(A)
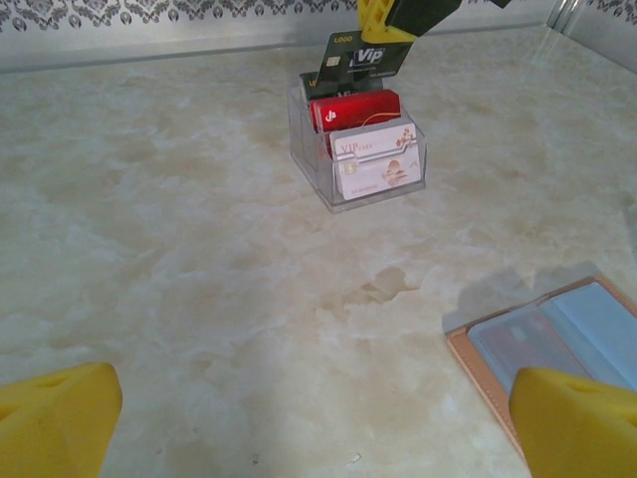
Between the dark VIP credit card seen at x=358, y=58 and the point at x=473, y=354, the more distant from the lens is the dark VIP credit card seen at x=358, y=58.
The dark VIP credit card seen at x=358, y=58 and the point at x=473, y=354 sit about 254 mm from each other.
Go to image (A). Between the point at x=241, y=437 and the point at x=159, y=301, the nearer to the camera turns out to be the point at x=241, y=437.
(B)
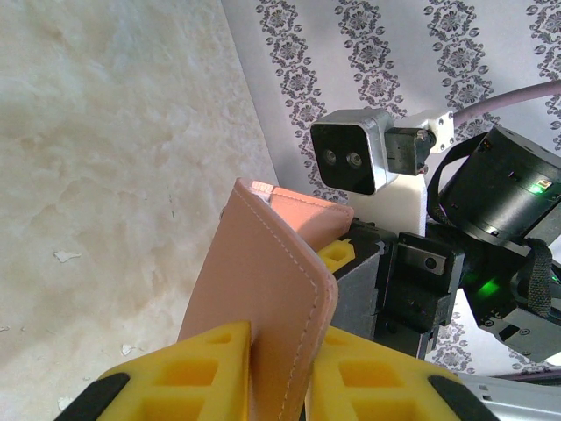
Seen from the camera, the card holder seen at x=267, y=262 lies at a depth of 92 mm.
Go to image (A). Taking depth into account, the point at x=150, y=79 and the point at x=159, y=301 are 334 mm apart.
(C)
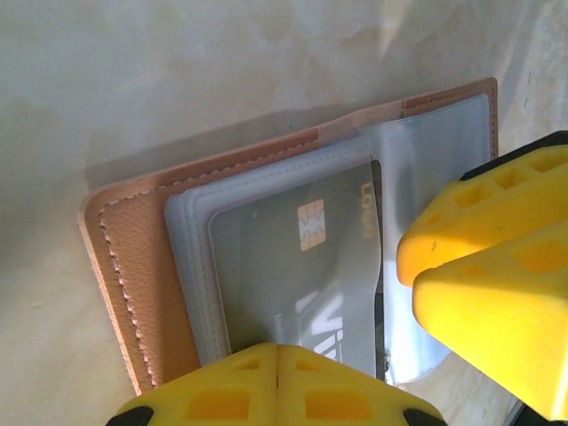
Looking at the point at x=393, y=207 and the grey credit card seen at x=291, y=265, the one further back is the point at x=393, y=207.
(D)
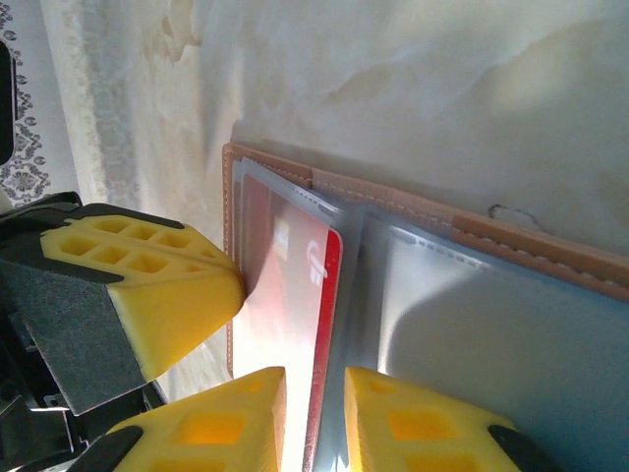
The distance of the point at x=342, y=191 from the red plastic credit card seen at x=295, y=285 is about 34 mm.
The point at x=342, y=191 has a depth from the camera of 98 mm.
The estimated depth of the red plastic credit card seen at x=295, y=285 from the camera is 116 mm.
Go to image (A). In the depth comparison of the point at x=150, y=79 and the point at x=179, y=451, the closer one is the point at x=179, y=451.
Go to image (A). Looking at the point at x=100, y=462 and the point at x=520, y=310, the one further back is the point at x=520, y=310.
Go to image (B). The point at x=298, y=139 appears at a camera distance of 667 mm.
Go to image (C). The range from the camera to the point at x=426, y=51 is 149 mm.
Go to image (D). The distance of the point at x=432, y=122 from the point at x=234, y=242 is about 97 mm.
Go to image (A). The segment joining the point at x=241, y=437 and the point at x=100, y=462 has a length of 152 mm.
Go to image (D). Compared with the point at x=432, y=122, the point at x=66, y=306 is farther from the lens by 36 mm.
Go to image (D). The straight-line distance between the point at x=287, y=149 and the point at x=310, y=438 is 92 mm.
